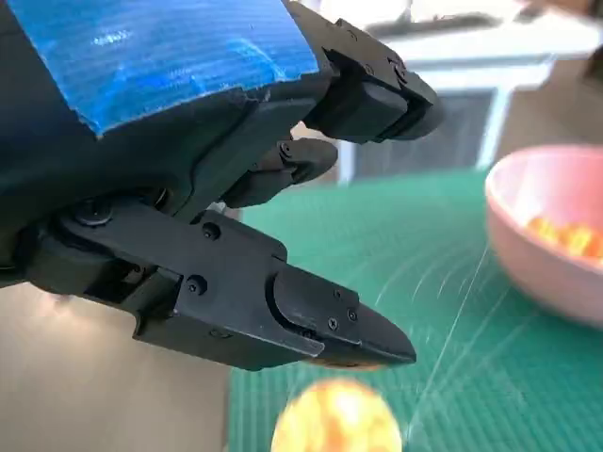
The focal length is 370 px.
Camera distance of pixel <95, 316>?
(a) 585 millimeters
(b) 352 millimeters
b
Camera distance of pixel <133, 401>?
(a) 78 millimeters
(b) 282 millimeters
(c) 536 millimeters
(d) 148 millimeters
b
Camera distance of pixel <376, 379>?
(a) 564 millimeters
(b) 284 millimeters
b
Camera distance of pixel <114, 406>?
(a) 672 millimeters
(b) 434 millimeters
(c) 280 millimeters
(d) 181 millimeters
c
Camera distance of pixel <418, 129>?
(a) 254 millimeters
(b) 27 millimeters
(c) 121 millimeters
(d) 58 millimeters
c
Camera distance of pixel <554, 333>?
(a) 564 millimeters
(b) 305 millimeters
b
